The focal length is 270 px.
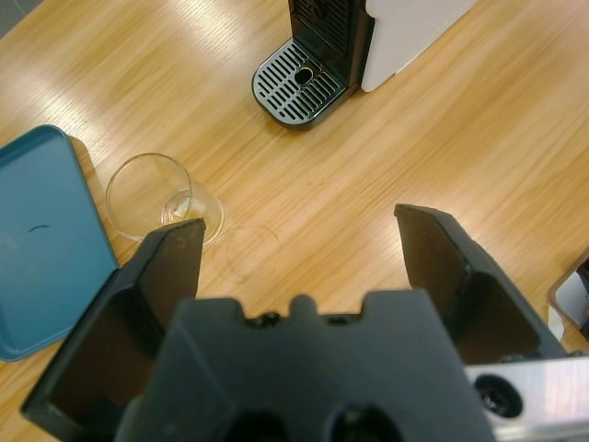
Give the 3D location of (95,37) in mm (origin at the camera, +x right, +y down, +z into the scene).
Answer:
(-251, -246, 325)

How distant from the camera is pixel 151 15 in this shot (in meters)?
0.323

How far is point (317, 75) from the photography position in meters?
0.276

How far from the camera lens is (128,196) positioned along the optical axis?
0.759 feet

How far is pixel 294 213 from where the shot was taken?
28.5cm

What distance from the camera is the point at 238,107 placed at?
0.303 metres

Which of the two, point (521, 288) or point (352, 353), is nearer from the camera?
point (352, 353)

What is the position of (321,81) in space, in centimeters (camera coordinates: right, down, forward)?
(2.1, -15.9, 27.6)

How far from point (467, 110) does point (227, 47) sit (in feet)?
0.900

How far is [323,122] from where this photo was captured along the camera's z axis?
0.295 metres

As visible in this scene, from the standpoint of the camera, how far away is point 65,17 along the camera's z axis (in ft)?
1.087

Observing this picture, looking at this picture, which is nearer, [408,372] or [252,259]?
[408,372]

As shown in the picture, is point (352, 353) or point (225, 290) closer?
point (352, 353)

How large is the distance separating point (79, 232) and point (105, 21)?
0.861 ft

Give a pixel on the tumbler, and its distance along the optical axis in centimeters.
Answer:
[163, 199], 29.6 centimeters

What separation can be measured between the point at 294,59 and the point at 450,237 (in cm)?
27.4

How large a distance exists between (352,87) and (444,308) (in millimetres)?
259

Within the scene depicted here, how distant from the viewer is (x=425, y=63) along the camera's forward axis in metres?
0.296
